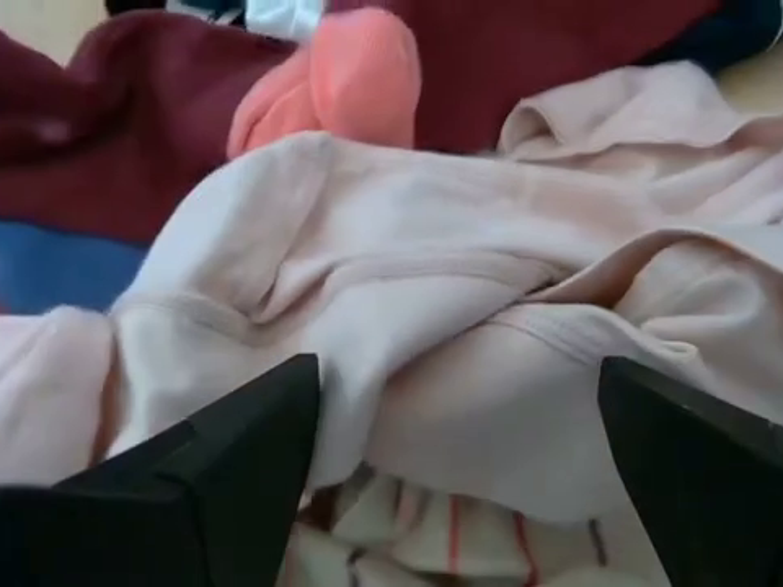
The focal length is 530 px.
What's the planar correction from the current tool axis to the blue garment near (30, 268) in centimeters?
Answer: 12.3 cm left, 0.9 cm up
For the maroon garment near (504, 48), what's the left/right correction for the gripper in centimeters?
Answer: 1.9 cm right
Where along the depth axis is the blue garment near (30, 268), counting from the camera in centimeters?
Answer: About 15.2 cm
